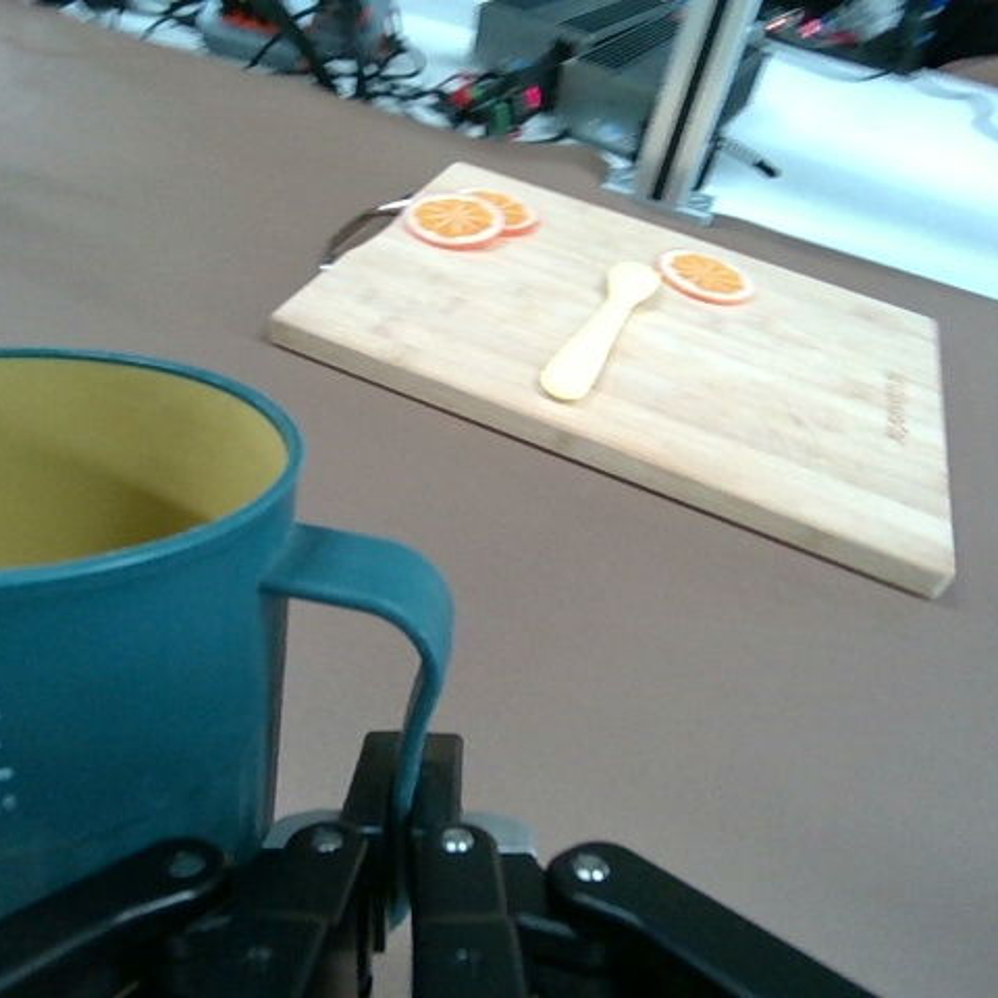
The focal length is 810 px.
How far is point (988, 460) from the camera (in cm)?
42.7
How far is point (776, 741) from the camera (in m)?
0.28
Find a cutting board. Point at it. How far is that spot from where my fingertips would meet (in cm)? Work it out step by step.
Where the fingertips would meet: at (411, 812), depth ≈ 16.4 cm
Cutting board: at (784, 414), depth ≈ 39.8 cm
Ahead = object depth - fingertip depth = 39.8 - 16.4 = 23.4 cm
Right of the fingertips ≈ 17.0 cm
Down from the fingertips ≈ -10.8 cm
Total distance = √(ahead² + right² + down²) = √(23.4² + 17.0² + (-10.8)²) = 30.9 cm
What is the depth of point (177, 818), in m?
0.11
